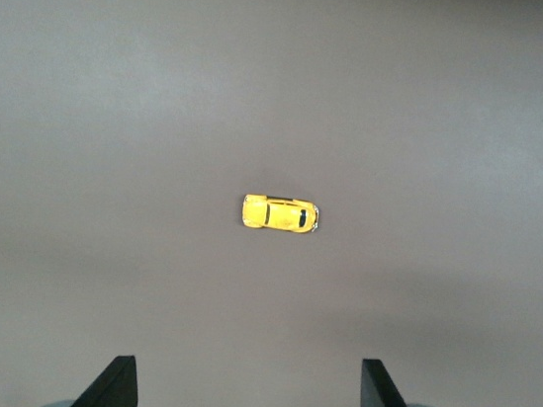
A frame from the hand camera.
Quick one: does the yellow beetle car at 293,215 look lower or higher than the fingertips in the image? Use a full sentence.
The yellow beetle car at 293,215 is higher in the image.
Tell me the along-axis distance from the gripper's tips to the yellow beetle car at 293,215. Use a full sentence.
The fingertips would draw even with the yellow beetle car at 293,215 after a forward move of 37.9 centimeters.
